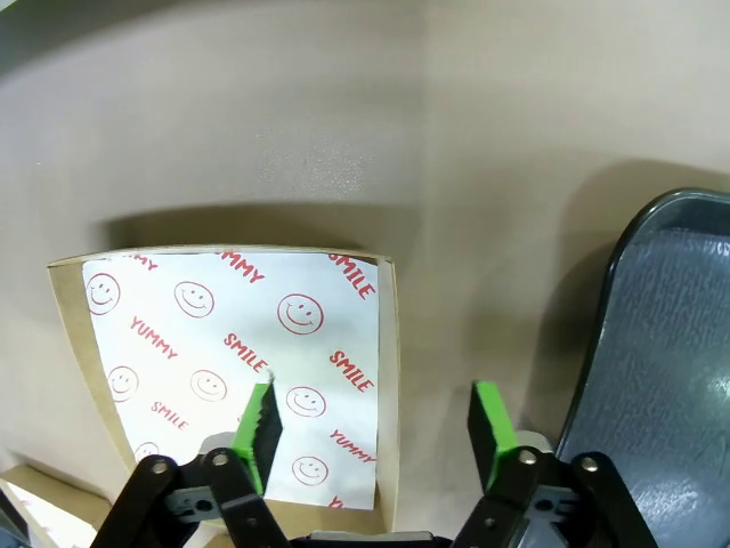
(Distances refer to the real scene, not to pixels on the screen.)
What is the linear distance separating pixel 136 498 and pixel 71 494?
0.260 metres

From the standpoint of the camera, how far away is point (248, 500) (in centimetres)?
8.0

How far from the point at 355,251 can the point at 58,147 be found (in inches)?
5.33

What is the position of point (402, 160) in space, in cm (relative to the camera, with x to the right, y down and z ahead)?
(1.0, -4.0, 13.0)

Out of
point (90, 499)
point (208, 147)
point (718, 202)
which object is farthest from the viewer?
point (90, 499)

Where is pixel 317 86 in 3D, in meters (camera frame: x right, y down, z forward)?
(-0.017, -0.063, 0.122)

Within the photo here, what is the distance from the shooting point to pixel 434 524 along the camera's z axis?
202 mm

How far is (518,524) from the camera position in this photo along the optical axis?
0.235 ft

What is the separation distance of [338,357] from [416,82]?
0.103 metres

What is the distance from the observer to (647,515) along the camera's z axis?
19.0 cm

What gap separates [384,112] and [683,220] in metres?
0.111

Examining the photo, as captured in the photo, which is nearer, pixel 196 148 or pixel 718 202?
pixel 718 202

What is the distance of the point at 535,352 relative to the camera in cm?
15.4

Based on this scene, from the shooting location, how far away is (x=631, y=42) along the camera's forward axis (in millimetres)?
104

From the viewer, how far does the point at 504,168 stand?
0.128 metres

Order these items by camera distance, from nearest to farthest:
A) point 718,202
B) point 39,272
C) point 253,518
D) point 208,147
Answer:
point 253,518, point 718,202, point 208,147, point 39,272

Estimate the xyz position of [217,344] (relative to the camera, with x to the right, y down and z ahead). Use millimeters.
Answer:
(-63, 25, 161)

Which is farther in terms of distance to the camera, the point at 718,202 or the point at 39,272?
the point at 39,272

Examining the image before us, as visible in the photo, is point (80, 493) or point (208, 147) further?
point (80, 493)

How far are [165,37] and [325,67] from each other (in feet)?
0.201

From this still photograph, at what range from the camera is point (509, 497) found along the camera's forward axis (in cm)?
7.9

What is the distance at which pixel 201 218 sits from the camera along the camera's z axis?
14.3 cm

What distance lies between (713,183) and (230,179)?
0.603 feet
